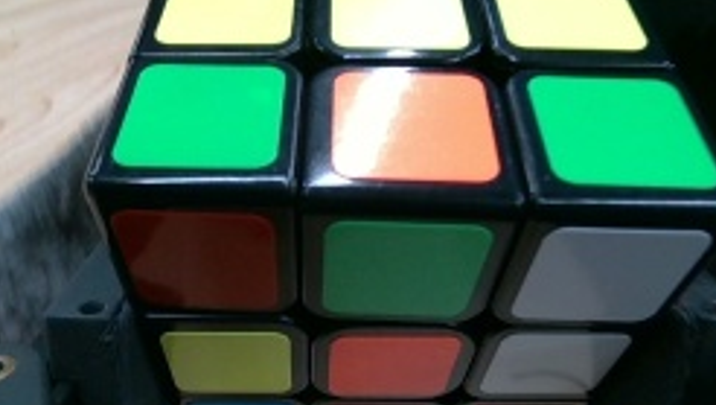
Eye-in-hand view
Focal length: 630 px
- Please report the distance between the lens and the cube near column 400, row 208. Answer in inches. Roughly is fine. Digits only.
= 2
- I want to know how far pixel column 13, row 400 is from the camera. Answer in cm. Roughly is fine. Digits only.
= 6
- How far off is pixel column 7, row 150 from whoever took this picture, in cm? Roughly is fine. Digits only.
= 29
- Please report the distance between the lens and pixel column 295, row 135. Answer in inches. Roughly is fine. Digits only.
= 2
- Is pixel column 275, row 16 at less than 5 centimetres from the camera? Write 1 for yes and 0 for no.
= 0
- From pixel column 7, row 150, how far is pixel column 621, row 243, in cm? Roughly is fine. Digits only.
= 30
